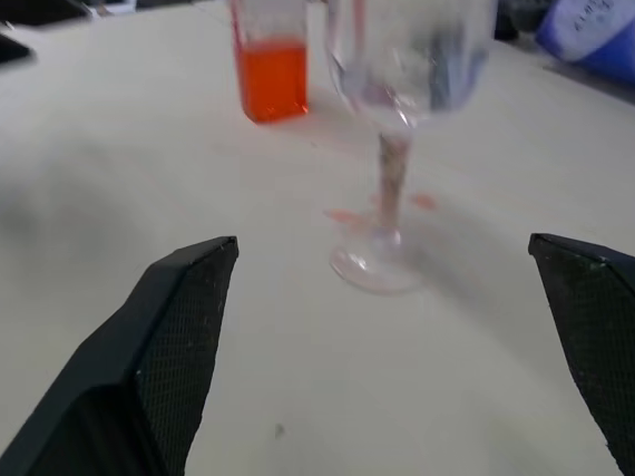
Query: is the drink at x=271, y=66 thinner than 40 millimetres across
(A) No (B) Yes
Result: A
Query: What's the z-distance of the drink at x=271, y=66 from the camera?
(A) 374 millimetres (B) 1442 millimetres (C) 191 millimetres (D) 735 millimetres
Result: A
